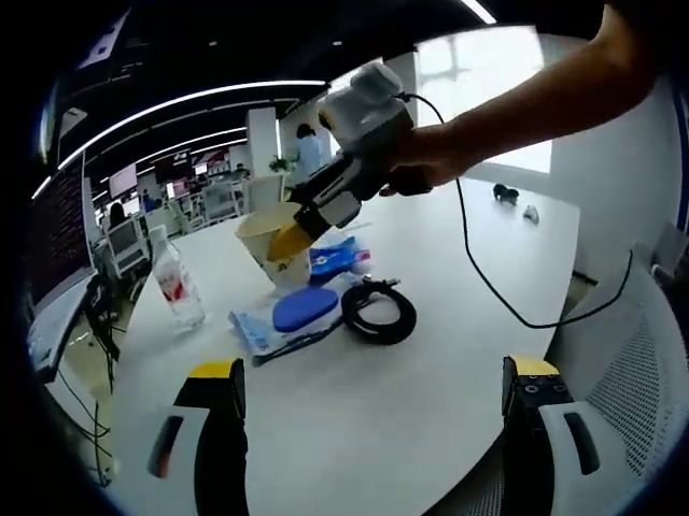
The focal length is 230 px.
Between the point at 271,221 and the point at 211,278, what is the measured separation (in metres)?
0.344

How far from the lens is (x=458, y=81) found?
1.907 metres

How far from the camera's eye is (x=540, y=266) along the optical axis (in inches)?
16.30

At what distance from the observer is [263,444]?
5.96 inches

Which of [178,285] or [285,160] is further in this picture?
[285,160]

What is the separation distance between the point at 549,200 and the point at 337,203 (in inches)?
64.58

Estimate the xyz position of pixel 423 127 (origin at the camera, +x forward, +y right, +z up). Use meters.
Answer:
(0.182, 0.054, 0.130)

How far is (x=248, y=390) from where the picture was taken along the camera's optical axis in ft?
0.682

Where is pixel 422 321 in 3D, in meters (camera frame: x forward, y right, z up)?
(0.307, 0.079, -0.080)

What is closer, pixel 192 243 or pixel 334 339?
pixel 334 339

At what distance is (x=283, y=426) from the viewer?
0.174 meters

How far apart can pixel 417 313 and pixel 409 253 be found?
0.206 metres

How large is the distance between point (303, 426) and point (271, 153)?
238.85 inches

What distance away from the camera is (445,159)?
0.190 m

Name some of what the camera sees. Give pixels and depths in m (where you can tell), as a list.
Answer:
- bare forearm [538, 92]
- worktop [432, 355]: 0.253 m

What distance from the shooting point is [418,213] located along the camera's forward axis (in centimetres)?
78.1

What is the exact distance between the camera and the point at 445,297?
1.155ft

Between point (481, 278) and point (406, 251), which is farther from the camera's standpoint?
point (406, 251)
